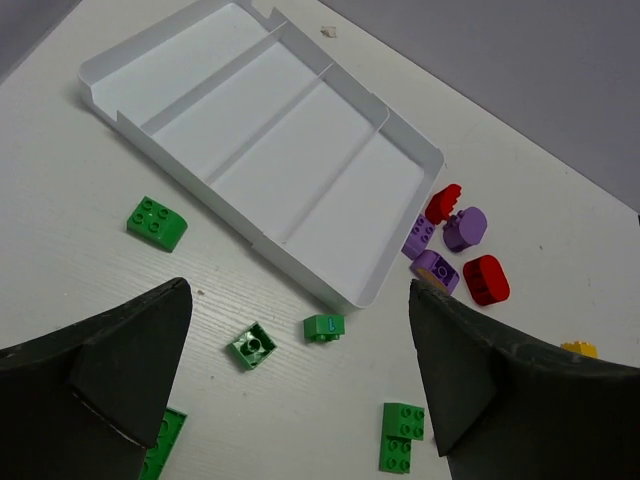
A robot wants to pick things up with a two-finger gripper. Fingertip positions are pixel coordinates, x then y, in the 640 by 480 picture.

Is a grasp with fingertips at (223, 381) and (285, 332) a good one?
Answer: Yes

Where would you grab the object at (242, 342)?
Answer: [[227, 366], [270, 329]]

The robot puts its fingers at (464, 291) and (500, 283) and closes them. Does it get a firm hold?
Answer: Yes

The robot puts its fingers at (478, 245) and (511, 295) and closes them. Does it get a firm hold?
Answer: No

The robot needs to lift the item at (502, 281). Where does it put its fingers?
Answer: [[477, 252], [483, 313]]

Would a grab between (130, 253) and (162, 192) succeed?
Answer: Yes

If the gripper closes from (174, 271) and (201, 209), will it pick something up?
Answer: No

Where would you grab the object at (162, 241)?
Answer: [[141, 249], [172, 206]]

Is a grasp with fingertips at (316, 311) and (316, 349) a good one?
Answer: Yes

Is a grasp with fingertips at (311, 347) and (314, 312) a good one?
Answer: Yes

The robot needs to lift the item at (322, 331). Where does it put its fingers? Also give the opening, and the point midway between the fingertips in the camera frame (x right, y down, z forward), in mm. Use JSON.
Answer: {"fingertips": [[300, 314], [340, 340]], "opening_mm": 52, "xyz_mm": [8, 88, 411]}

